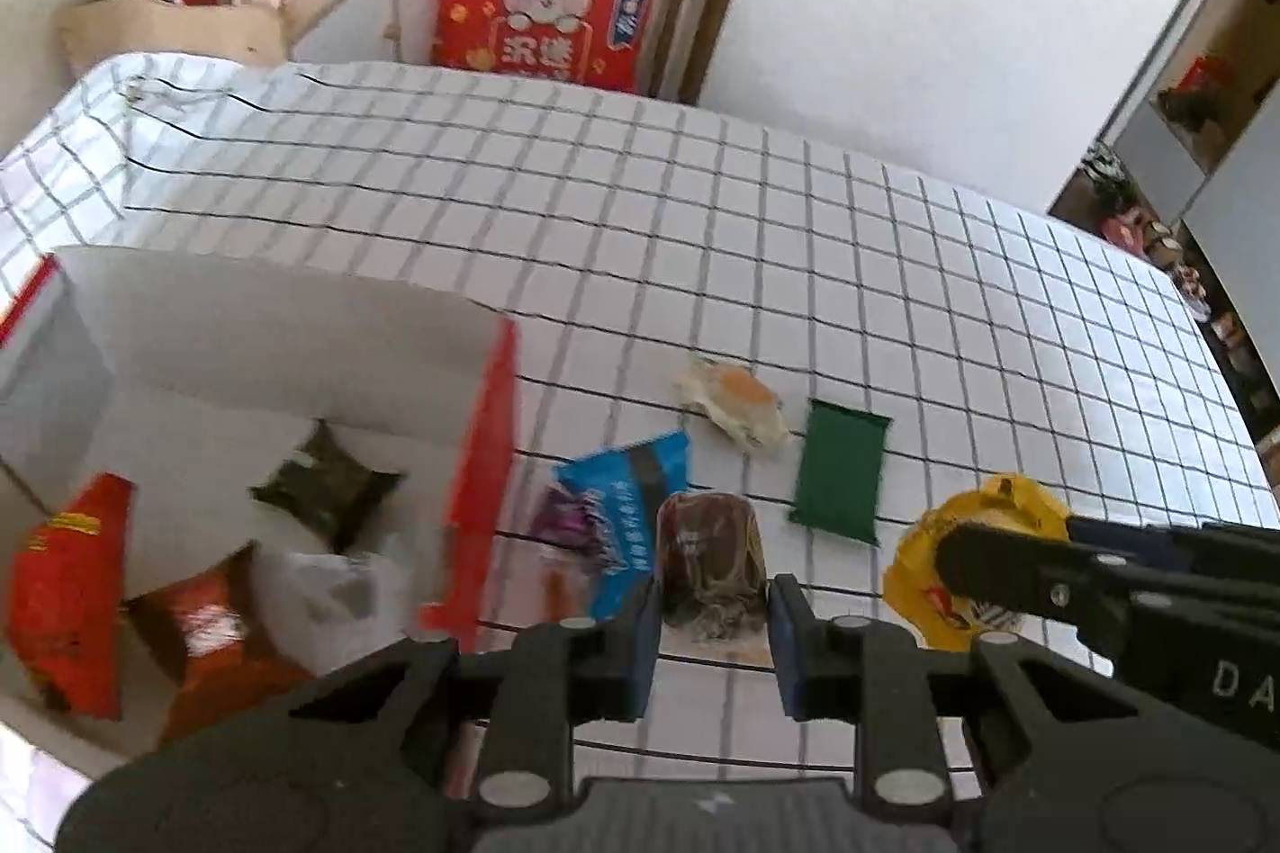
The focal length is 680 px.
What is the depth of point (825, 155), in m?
0.567
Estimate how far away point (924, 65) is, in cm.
106.7
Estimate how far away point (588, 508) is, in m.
0.301
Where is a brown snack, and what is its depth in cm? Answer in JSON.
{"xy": [709, 570], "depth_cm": 14.9}
